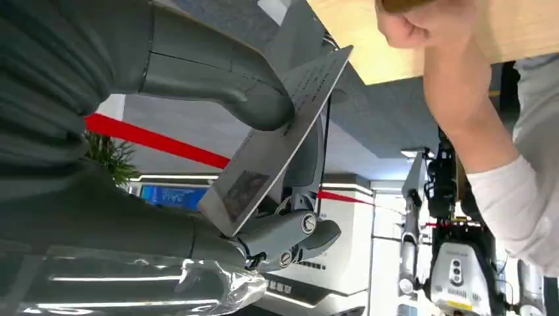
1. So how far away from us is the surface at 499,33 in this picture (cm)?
38.6
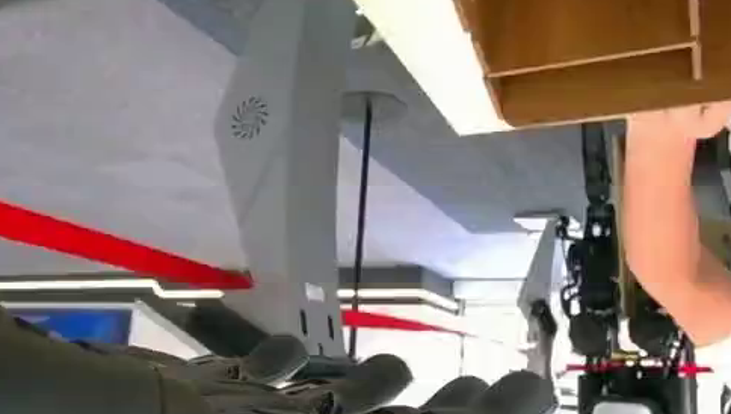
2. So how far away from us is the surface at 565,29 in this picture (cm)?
32.5
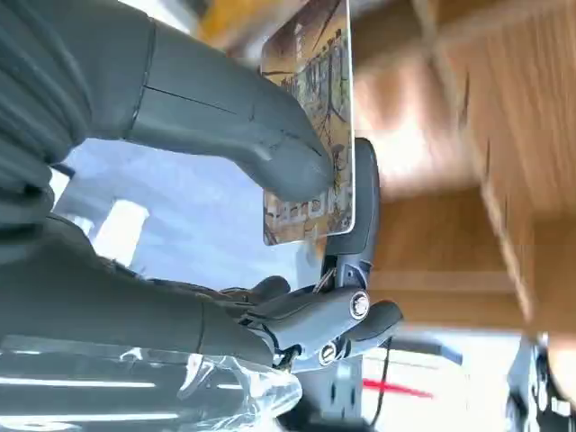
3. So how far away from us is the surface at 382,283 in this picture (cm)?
24.5
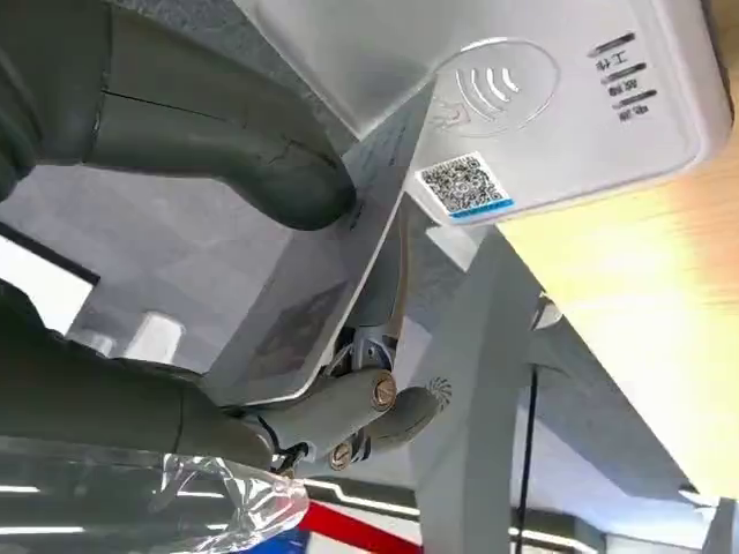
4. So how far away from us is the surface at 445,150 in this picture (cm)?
14.9
